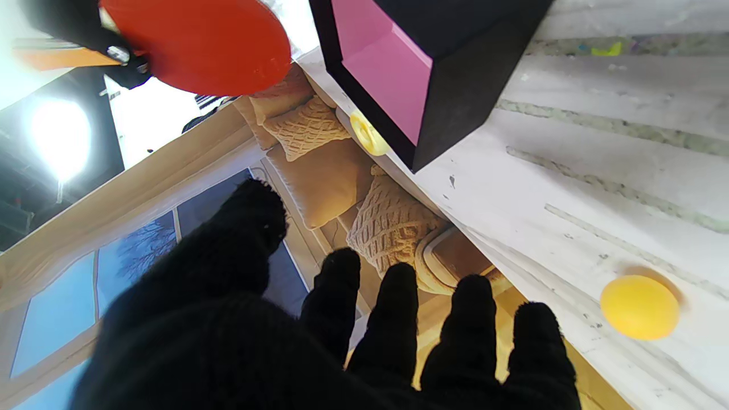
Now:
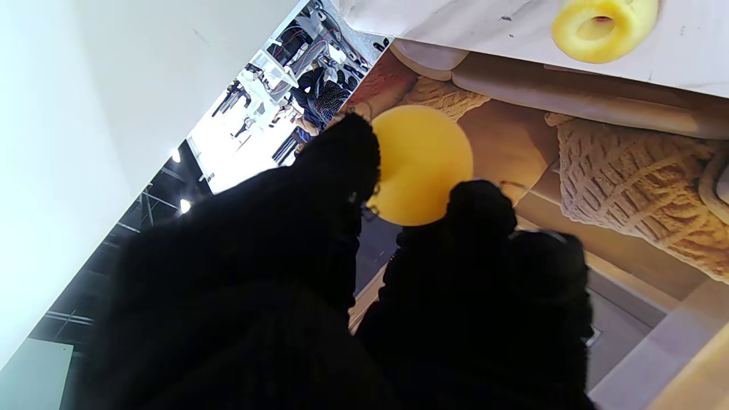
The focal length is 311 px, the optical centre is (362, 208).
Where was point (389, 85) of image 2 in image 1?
[290, 92]
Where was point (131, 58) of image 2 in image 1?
out of view
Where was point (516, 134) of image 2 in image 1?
[351, 172]
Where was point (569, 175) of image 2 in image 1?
[363, 213]
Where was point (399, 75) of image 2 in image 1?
[300, 87]
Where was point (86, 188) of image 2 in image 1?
out of view
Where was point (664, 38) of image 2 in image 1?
hidden
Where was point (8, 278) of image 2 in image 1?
out of view
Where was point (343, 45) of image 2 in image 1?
hidden
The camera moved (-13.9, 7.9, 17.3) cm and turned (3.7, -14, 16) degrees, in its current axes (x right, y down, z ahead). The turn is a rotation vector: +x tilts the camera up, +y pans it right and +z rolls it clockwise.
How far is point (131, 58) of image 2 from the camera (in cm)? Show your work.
In image 1: out of view, so can't triangulate
Depth ≈ 77.8 cm
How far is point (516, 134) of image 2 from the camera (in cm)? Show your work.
In image 1: (351, 172)
Lens distortion: small
Corrected for the turn = (351, 172) rotated by (-3.7, 14, -16) degrees = (420, 185)
Shift in x = 420 - 516 = -96 px
Pixels from centre = 420 - 362 = 58 px
Depth = (focal length · move right - pixels from centre · move ahead) / shift = (311 · (-13.9) - 58 · 17.3) / (-96) = (-4322.9 - 1003.4) / (-96) = -5326.3 / (-96) = 55.5 cm
